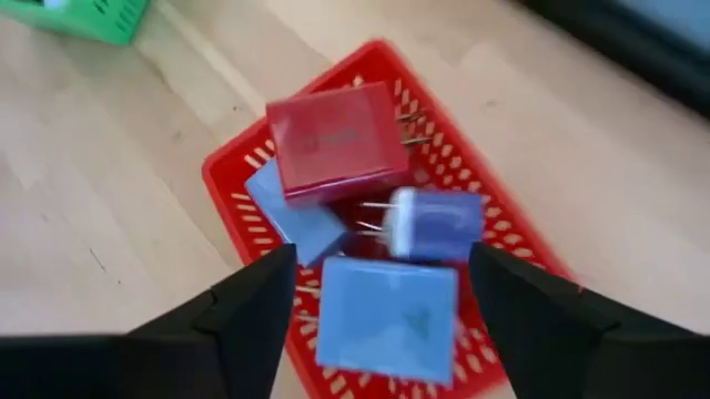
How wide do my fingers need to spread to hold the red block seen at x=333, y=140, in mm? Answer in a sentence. In reality, the red block seen at x=333, y=140 is 55mm wide.
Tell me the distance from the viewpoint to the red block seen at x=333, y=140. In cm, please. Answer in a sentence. From where the picture was taken, the red block seen at x=333, y=140 is about 15.5cm away.
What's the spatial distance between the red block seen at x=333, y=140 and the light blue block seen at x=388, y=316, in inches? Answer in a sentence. A straight line from the red block seen at x=333, y=140 to the light blue block seen at x=388, y=316 would be 3.0in long.
